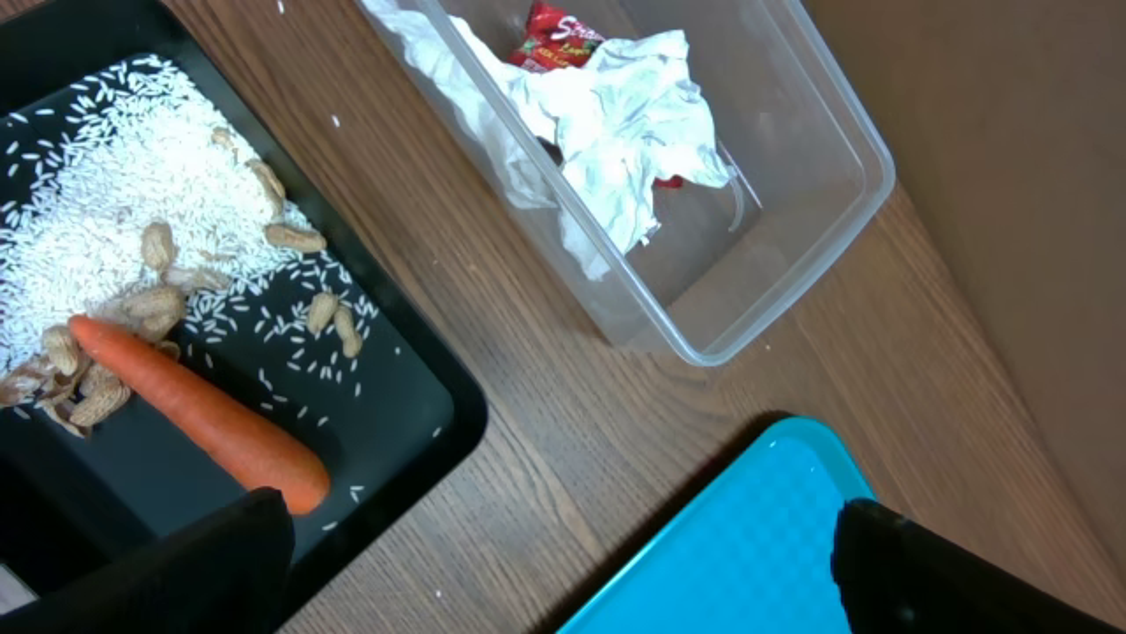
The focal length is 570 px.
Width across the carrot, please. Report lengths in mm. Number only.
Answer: 23
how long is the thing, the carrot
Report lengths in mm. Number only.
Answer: 138
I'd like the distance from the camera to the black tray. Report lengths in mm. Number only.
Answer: 265
